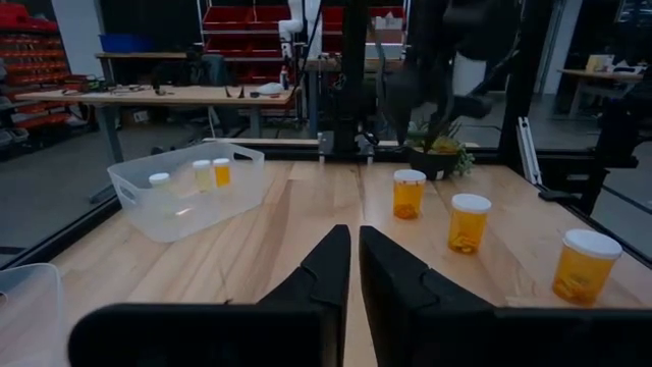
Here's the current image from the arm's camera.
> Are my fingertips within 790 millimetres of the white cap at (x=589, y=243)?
Yes
